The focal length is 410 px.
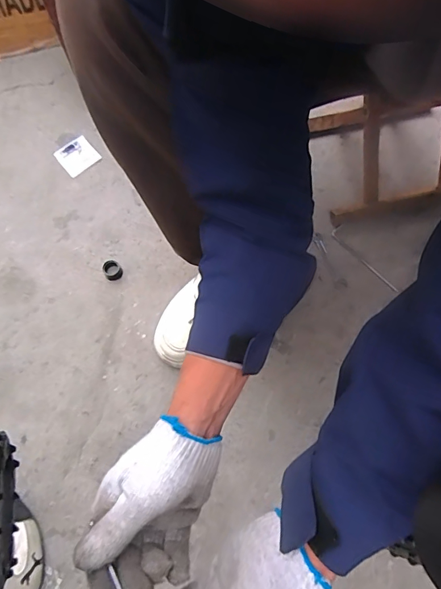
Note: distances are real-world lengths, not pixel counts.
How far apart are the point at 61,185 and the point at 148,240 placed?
22.2cm

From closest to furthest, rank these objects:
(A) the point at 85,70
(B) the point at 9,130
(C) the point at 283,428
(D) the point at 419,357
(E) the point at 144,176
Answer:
(D) the point at 419,357 < (A) the point at 85,70 < (E) the point at 144,176 < (C) the point at 283,428 < (B) the point at 9,130

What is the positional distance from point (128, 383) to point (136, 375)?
1.8 centimetres

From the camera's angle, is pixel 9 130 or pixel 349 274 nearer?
pixel 349 274

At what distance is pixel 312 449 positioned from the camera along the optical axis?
1.070 feet

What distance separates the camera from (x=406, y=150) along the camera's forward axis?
863 millimetres

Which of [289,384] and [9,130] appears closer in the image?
[289,384]

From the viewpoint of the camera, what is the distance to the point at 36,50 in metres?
0.898

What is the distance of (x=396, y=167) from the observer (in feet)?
2.785

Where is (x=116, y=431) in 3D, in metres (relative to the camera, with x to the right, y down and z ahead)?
(-0.163, 0.216, 0.643)

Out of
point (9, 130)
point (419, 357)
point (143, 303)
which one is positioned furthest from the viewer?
point (9, 130)

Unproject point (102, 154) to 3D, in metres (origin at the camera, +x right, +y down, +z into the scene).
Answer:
(-0.241, -0.285, 0.830)

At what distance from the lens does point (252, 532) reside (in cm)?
31.3

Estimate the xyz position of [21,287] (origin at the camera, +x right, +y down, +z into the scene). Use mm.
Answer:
(-361, -13, 740)

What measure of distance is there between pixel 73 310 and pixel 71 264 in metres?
0.092

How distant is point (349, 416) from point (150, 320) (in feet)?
1.577

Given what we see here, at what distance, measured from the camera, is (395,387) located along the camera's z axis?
0.270 metres

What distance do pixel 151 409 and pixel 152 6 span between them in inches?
21.59

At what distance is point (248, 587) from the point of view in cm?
27.5

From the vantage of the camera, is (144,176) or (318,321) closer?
(144,176)

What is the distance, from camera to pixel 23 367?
27.10 inches

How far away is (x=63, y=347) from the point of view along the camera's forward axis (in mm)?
702

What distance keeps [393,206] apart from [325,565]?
0.681 metres
